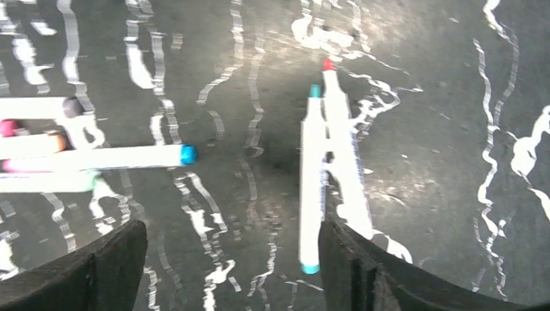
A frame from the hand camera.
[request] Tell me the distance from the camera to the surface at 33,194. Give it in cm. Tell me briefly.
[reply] 25.5 cm from the camera.
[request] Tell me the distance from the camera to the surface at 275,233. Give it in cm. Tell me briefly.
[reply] 24.6 cm from the camera.
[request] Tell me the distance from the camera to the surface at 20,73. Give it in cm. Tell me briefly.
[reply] 24.0 cm from the camera.
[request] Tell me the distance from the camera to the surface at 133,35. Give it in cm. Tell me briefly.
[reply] 23.0 cm from the camera.
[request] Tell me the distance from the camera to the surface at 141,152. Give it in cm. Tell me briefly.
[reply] 23.6 cm from the camera.
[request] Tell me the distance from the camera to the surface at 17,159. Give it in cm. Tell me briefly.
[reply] 24.1 cm from the camera.
